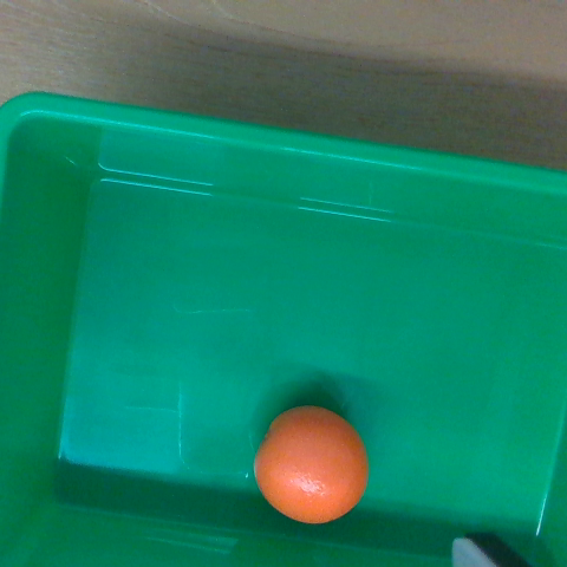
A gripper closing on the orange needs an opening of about 2.7 inches.
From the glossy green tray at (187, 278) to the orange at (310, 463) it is 5.7 inches.
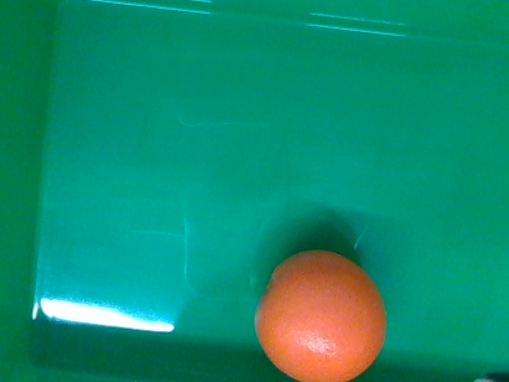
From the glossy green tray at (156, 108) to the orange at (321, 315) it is 5.9 inches.
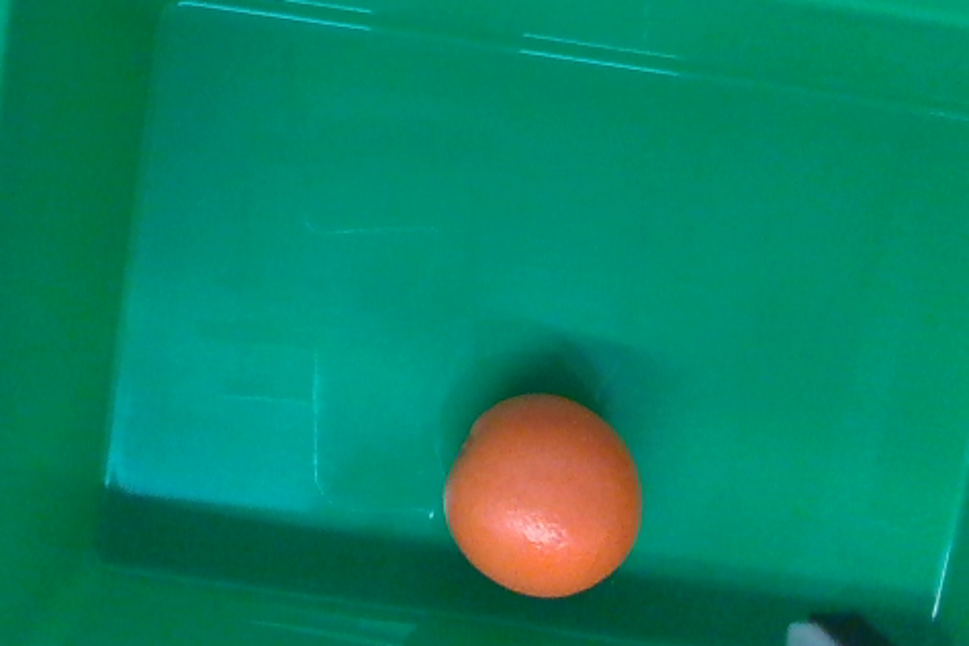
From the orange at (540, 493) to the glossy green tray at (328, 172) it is 5.7 inches.
